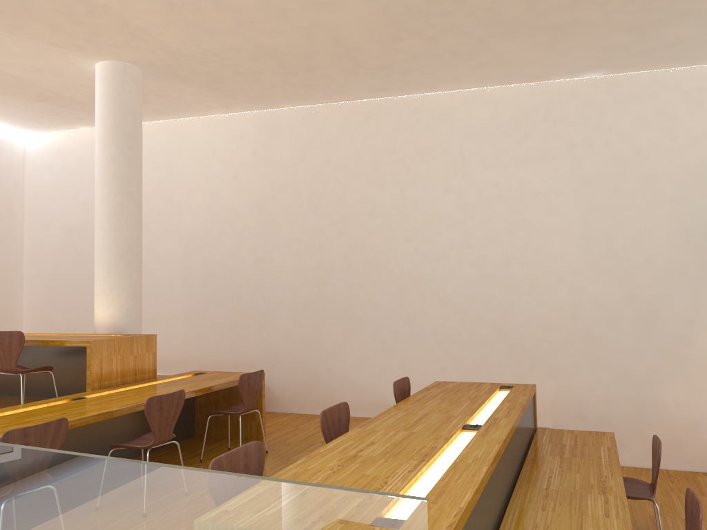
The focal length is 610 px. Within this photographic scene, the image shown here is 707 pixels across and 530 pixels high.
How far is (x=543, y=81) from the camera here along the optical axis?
6.02m

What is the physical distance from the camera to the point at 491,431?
3.01 meters

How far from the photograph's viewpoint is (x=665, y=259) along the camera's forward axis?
557 centimetres

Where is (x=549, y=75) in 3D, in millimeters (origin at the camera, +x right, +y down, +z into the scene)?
(1876, -1816, 5867)

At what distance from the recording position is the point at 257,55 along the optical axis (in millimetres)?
5631

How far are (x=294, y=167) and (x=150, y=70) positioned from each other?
71.3 inches

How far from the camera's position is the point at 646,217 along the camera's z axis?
5638 mm

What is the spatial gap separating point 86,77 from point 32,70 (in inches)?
19.6

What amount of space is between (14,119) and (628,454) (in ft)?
26.0

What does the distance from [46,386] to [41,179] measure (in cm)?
371

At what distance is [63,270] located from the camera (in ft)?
26.6

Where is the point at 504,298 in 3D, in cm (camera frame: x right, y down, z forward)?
(149, 33, 606)

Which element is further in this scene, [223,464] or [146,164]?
[146,164]

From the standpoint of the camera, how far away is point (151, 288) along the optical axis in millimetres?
7592

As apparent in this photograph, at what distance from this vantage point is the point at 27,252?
27.4ft

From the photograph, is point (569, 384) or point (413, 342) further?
point (413, 342)

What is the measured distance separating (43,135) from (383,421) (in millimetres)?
7189

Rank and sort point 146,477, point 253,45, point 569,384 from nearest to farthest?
point 146,477
point 253,45
point 569,384

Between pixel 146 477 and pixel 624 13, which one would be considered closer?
pixel 146 477

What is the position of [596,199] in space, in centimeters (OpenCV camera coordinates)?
(230, -62, 580)

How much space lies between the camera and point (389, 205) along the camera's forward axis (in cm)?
653

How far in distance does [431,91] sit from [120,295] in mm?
3697

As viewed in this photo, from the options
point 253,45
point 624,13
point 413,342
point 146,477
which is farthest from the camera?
point 413,342
